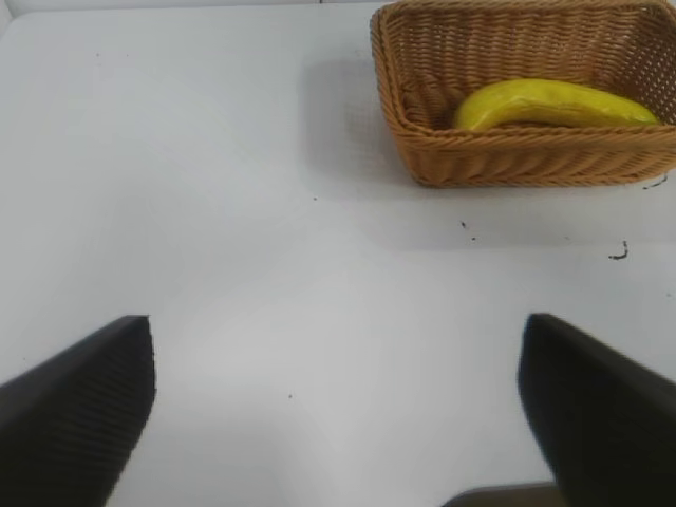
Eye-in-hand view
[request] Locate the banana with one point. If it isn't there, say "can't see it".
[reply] (x=556, y=105)
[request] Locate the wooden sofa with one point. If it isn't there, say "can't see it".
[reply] can't see it
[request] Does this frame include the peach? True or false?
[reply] false
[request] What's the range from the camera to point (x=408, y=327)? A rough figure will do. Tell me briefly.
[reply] The photo places point (x=408, y=327) at a depth of 398 mm.
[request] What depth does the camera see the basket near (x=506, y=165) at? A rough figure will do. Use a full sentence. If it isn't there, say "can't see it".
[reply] The camera sees the basket near (x=506, y=165) at a depth of 443 mm.
